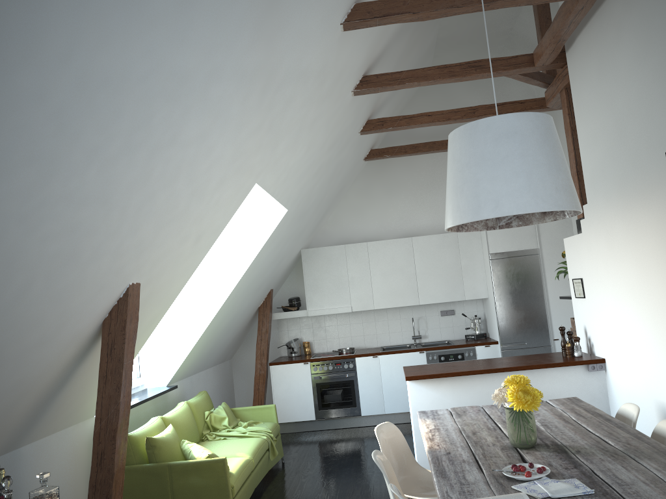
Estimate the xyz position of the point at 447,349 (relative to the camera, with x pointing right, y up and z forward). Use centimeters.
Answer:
(145, -126, 726)

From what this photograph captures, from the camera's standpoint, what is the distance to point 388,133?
8.29 metres

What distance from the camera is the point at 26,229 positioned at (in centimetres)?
225

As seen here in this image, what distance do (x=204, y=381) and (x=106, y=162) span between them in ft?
16.3

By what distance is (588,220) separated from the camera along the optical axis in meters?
4.89

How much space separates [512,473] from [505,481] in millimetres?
74

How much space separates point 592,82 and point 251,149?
270cm

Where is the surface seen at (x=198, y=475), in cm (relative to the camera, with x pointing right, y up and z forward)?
(-96, -161, 410)

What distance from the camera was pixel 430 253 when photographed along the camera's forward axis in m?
7.65

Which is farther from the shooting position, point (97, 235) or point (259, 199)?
point (259, 199)

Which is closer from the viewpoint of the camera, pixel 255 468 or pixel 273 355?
pixel 255 468

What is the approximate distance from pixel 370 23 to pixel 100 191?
229cm

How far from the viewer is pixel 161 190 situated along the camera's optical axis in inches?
121

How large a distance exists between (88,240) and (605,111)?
368cm

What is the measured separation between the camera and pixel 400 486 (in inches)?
143

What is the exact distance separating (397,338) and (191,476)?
14.4ft

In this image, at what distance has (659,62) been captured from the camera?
135 inches

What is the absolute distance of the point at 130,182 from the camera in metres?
2.73

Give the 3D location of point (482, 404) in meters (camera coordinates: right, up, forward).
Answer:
(1.28, -1.33, 4.96)

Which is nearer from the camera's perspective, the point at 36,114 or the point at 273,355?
the point at 36,114

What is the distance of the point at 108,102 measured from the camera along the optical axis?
2.21 m

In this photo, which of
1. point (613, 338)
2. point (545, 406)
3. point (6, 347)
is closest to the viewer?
point (6, 347)

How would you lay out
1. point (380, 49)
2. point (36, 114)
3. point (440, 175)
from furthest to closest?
1. point (440, 175)
2. point (380, 49)
3. point (36, 114)
